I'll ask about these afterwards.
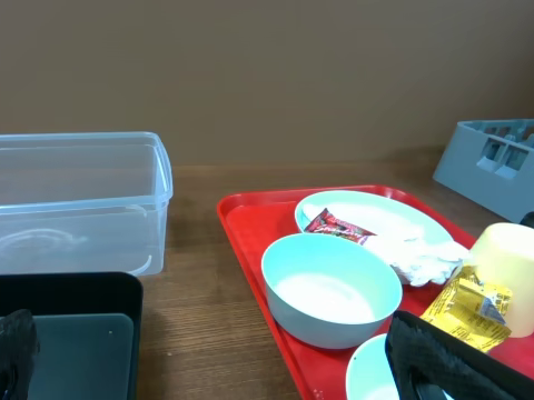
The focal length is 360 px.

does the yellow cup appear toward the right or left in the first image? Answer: right
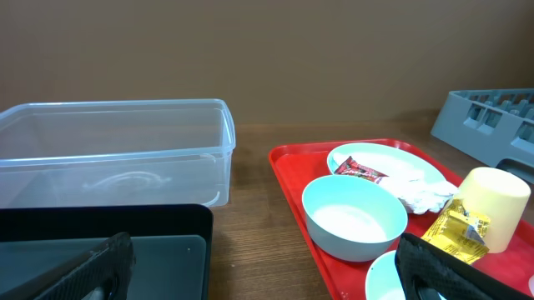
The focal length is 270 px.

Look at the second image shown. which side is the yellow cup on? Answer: right
